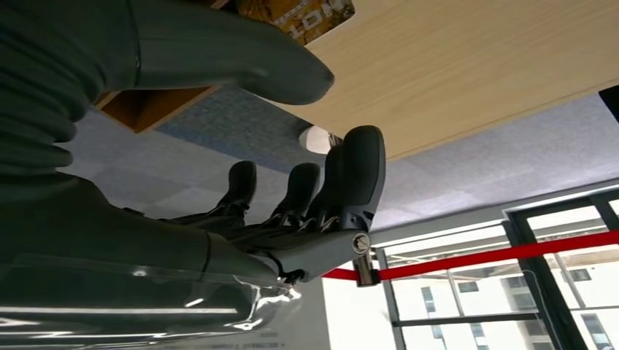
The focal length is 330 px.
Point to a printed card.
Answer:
(297,14)

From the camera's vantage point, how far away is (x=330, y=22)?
17.0 cm

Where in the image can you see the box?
(157, 106)

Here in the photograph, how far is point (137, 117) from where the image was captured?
0.26 m
